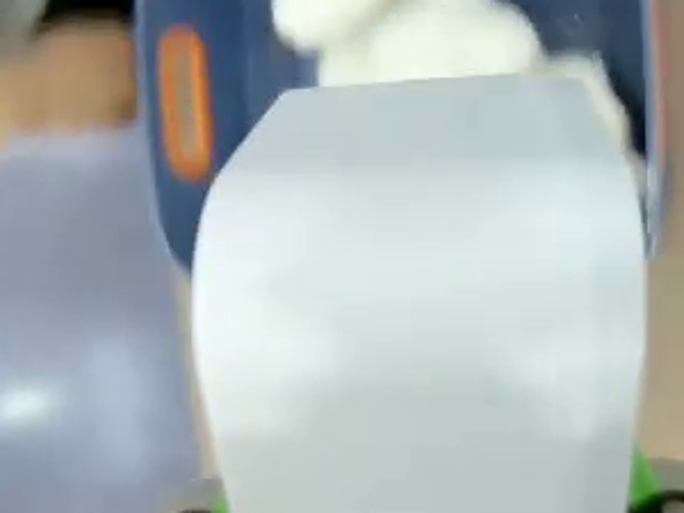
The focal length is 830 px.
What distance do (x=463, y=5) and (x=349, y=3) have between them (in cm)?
5.4

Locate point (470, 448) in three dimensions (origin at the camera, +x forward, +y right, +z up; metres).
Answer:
(0.085, 0.013, -0.020)

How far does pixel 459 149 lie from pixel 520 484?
0.123ft

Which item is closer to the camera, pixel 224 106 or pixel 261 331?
pixel 261 331

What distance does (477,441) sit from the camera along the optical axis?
0.09 meters

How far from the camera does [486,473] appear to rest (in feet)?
0.28

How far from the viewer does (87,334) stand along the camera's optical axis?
5.697 feet

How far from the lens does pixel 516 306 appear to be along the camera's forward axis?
79 millimetres

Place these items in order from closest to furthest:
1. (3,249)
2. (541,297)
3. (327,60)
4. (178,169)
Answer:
1. (541,297)
2. (327,60)
3. (178,169)
4. (3,249)

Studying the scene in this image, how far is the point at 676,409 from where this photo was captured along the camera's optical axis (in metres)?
0.42

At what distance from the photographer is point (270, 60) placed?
1.676 ft

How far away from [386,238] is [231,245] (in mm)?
16

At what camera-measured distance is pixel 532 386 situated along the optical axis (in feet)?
0.27

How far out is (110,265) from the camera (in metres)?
1.70

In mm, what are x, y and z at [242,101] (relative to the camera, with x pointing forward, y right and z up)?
(516, -64, 97)

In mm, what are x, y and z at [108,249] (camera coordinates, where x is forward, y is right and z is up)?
(1696, -492, 10)

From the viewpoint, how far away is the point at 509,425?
0.274 ft

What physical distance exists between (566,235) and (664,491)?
0.05 metres

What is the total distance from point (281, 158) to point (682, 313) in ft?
1.22

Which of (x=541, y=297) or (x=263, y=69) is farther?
(x=263, y=69)

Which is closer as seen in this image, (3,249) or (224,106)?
(224,106)

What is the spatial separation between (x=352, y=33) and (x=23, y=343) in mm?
1616

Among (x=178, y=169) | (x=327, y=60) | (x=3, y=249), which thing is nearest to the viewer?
(x=327, y=60)
